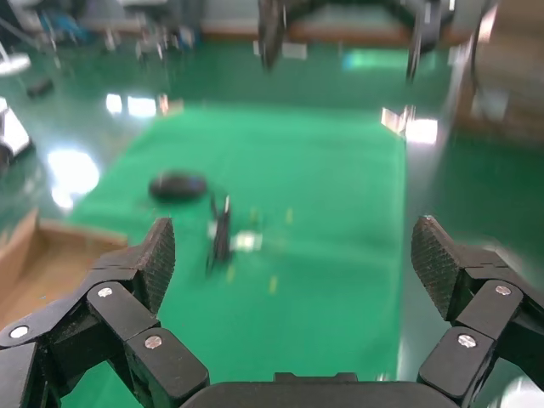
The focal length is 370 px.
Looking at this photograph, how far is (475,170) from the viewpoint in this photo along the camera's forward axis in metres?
1.78

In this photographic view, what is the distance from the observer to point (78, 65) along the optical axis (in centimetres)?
322.9

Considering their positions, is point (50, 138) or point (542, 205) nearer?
point (542, 205)

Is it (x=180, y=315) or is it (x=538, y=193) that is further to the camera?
(x=538, y=193)

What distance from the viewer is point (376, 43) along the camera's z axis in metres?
3.00

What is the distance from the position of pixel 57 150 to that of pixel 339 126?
206.8 centimetres

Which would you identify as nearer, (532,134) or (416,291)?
(416,291)

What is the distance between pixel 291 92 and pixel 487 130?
49.65 inches

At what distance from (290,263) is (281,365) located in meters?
0.15

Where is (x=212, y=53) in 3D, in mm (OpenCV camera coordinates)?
(-520, -1306, 3206)

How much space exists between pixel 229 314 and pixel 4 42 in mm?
4363

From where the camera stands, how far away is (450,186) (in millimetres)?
1718

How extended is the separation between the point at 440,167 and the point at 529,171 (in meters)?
0.40

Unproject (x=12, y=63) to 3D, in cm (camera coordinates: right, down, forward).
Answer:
(-238.0, -128.9, 336.5)

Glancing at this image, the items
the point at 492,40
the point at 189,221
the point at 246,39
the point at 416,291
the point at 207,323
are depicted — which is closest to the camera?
the point at 207,323

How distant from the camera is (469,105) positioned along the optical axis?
178.7 centimetres

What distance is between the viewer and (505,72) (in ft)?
5.22

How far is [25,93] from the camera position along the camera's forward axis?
9.506 ft

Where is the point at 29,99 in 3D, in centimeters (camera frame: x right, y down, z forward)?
(-185.8, -79.7, 281.1)

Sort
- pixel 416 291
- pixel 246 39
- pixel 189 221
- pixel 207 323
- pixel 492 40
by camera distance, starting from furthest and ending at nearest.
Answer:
1. pixel 246 39
2. pixel 492 40
3. pixel 416 291
4. pixel 189 221
5. pixel 207 323

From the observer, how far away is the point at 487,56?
5.195 feet

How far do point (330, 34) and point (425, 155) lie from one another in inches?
68.24

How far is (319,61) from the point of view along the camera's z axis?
9.417ft
